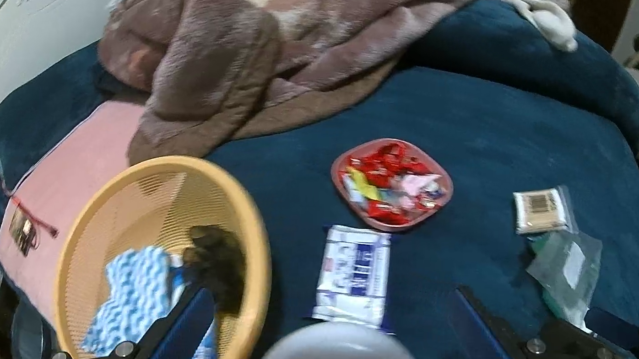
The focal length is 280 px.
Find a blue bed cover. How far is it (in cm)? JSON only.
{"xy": [495, 141], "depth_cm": 43.2}
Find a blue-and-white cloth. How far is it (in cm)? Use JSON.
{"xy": [129, 292], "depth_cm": 25.4}
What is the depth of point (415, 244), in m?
0.330
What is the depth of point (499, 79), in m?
0.538
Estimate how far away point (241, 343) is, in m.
0.185
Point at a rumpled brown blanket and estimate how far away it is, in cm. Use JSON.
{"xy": [252, 41], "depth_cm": 36.4}
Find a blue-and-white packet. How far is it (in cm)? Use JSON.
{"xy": [355, 274], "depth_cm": 28.9}
